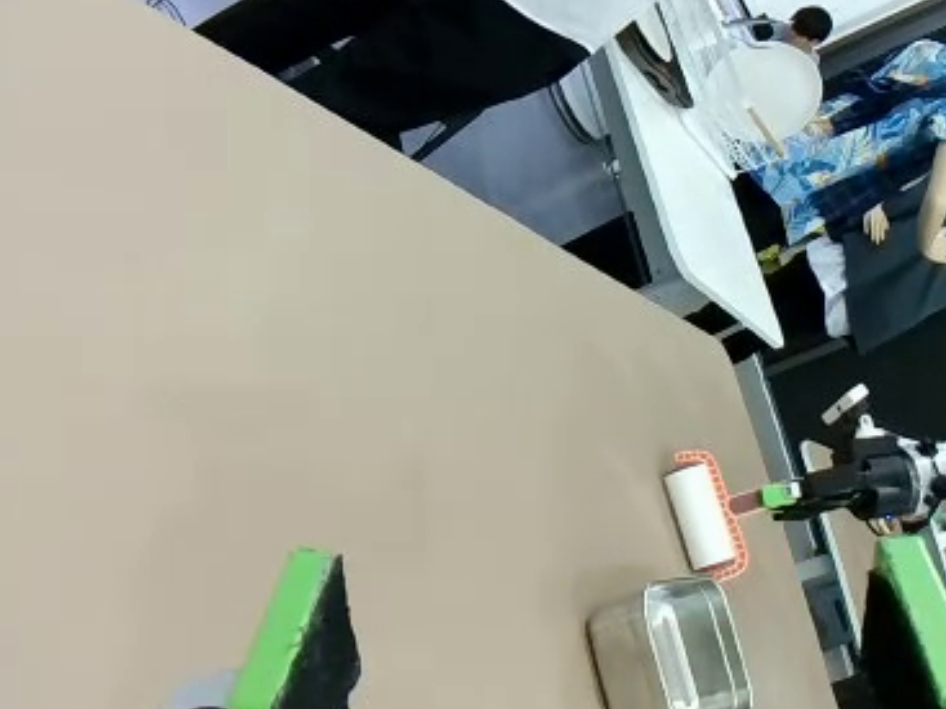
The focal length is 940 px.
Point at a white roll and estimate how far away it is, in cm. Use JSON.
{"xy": [710, 545], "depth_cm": 90.9}
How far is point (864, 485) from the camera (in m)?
0.94
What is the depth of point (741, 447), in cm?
121.8
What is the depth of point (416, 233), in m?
0.68
